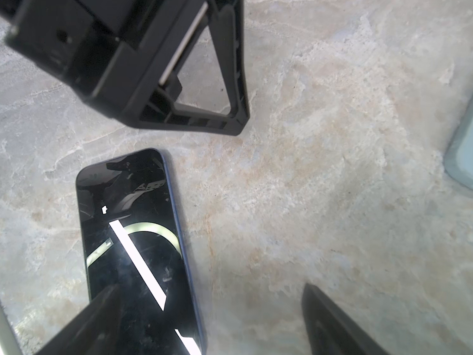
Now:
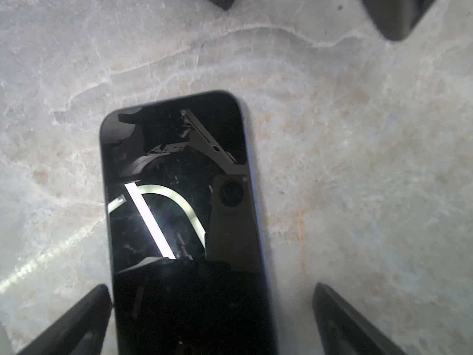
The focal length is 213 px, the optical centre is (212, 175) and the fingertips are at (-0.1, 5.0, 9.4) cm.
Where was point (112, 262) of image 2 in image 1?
[87, 267]
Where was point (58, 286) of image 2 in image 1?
[51, 290]
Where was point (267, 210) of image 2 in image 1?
[186, 218]
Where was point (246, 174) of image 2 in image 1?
[168, 196]
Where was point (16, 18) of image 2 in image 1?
[19, 114]
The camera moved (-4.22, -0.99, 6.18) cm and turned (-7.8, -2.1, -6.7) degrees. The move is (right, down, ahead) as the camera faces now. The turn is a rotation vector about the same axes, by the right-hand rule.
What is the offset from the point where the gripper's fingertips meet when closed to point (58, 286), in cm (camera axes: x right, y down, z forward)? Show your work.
Same point in image 1: (51, 290)
Lens distortion: small
Corrected for the turn = (51, 290) rotated by (7.8, 2.1, 6.7) degrees = (61, 235)
Shift in y = 235 − 286 = -51 px
Pixels from centre = 235 − 175 = 60 px
Depth = (focal length × move down − pixels from centre × move ahead) ÷ shift = (213 × (-0.99) − 60 × 6.18) ÷ (-51) = (-210.87 − 370.8) ÷ (-51) = -581.67 ÷ (-51) = 11.4 cm
Right of the camera ≈ -8.2 cm
Down from the camera ≈ 5.6 cm
From the fingertips = (right, down, depth) − fingertips = (-8.2, 5.6, 11.4) − (-0.1, 5.0, 9.4) = (-8.1, 0.6, 2.0) cm
Between the fingers? no
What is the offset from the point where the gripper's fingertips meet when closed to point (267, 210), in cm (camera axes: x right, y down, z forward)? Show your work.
Same point in image 1: (186, 218)
Lens distortion: small
Corrected for the turn = (186, 218) rotated by (7.8, 2.1, 6.7) degrees = (191, 186)
Shift in x = 191 − 267 = -76 px
Pixels from centre = 191 − 212 = -21 px
Depth = (focal length × move right − pixels from centre × move ahead) ÷ shift = (213 × (-4.22) − (-21) × 6.18) ÷ (-76) = (-898.86 − (-129.78)) ÷ (-76) = -769.08 ÷ (-76) = 10.1 cm
Right of the camera = (x − centre x) × depth ÷ focal length = (267 − 212) × 10.1 ÷ 213 = 2.6 cm
Down from the camera = (y − centre y) × depth ÷ focal length = (210 − 175) × 10.1 ÷ 213 = 1.7 cm
From the fingertips = (right, down, depth) − fingertips = (2.6, 1.7, 10.1) − (-0.1, 5.0, 9.4) = (2.7, -3.3, 0.7) cm
Between the fingers? no
